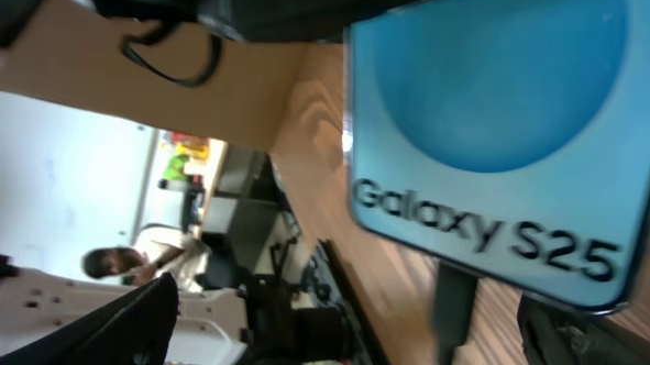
| the phone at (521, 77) range from camera | 6.7 cm |
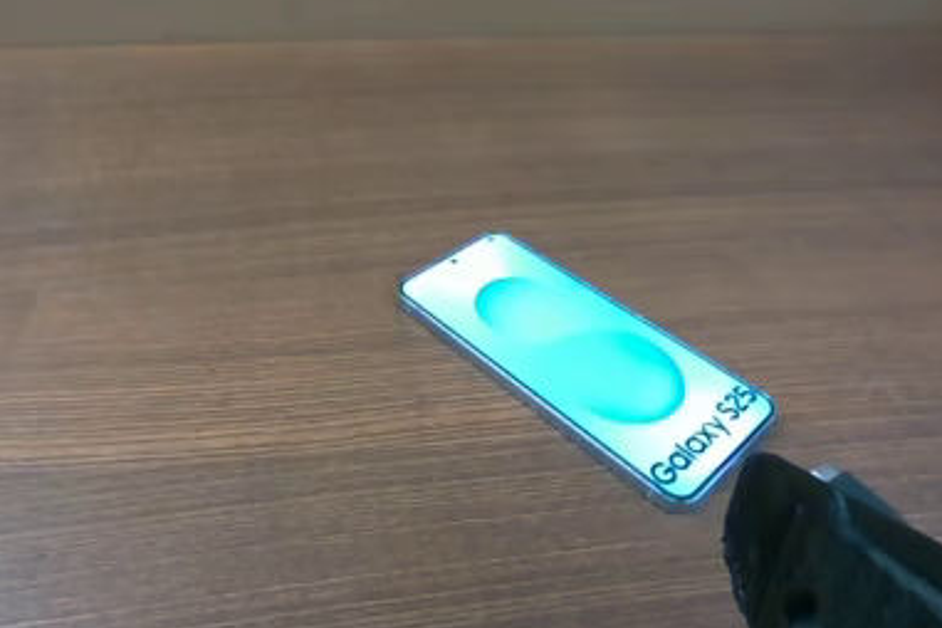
| the phone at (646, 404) range from camera | 30.4 cm |
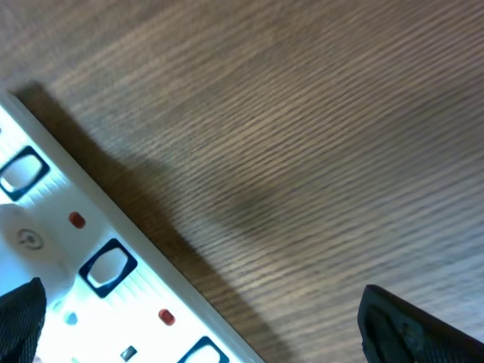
| the switch at (108, 267) range from camera | 13.4 cm |
